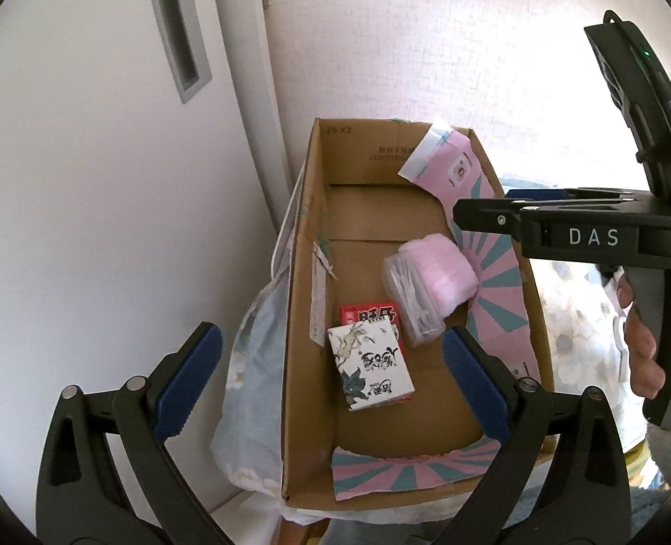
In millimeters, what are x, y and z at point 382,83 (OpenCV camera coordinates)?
(58, -232, 280)

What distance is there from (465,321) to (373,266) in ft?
0.40

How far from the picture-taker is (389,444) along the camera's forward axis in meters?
0.22

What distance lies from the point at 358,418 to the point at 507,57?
0.43 metres

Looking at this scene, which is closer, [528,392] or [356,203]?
[528,392]

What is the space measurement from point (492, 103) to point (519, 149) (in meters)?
0.09

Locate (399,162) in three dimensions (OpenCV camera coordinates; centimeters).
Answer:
(8.1, -13.8, 32.3)

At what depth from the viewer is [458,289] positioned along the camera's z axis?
25.3 cm

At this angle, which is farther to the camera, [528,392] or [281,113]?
[281,113]

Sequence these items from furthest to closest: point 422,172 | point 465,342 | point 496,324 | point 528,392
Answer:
point 422,172, point 496,324, point 465,342, point 528,392

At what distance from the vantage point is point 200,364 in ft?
0.29

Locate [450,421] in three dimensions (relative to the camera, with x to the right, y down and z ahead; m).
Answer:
(0.114, 0.148, 0.229)

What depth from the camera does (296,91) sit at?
0.31 m

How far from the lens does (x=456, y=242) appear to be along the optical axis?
31.2 cm

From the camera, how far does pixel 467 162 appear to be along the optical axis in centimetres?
27.8

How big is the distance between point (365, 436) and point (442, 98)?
0.39 metres

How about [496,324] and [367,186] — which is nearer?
[496,324]

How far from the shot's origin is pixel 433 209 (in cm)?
34.4

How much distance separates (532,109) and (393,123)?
7.91 inches

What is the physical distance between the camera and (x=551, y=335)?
10.06 inches

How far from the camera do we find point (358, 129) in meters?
0.29

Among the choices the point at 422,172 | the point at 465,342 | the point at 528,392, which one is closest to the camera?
the point at 528,392

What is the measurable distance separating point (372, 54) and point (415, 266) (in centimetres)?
25.0
